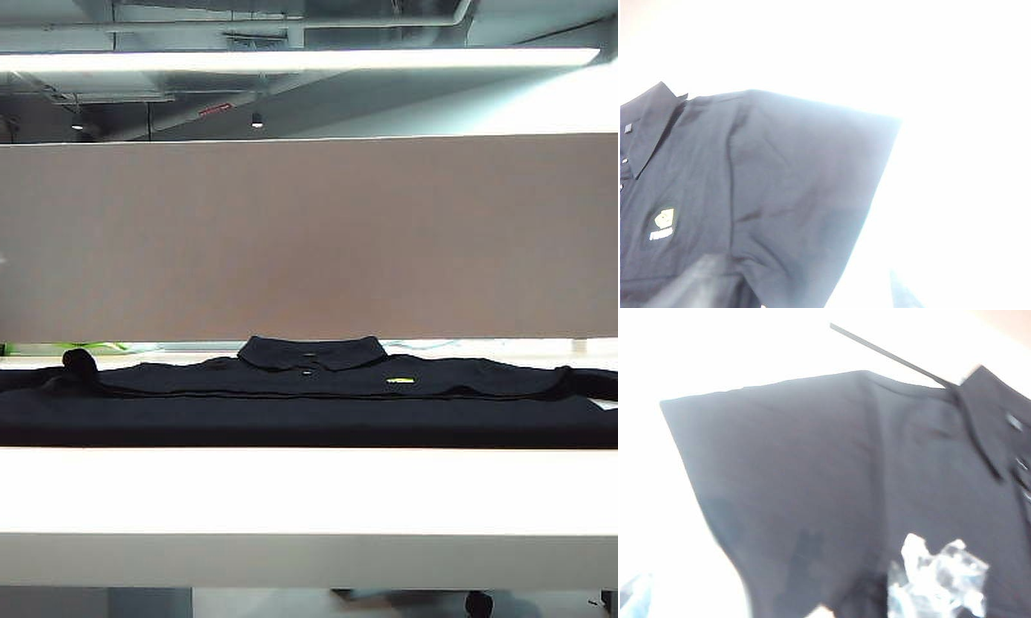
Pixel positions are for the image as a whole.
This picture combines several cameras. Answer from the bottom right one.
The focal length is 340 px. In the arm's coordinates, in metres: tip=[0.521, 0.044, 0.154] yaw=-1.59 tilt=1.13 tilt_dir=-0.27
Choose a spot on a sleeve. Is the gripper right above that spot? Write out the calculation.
Sleeve: at (782, 470)
Going straight down, the gripper lands at: (686, 609)
Gap right in the picture: about 0.048 m
Gap up in the picture: about 0.091 m
Picture right, in the arm's axes = (cos(yaw), sin(yaw)) = (cos(-1.59), sin(-1.59)) = (-0.019, -1.000)
Picture up, in the arm's axes = (-sin(yaw), cos(yaw)) = (1.000, -0.019)
Move = gap right * picture right + gap up * picture up = 0.048 * (-0.019, -1.000) + 0.091 * (1.000, -0.019) = (0.090, -0.050) m
New position = tip + move = (0.521, 0.044) + (0.090, -0.050) = (0.611, -0.006) m
Distance to move = sqrt(0.090^2 + (-0.050)^2) = 0.103 m
Lined up (within 0.02 m)? 0.103 >= 0.02, so no
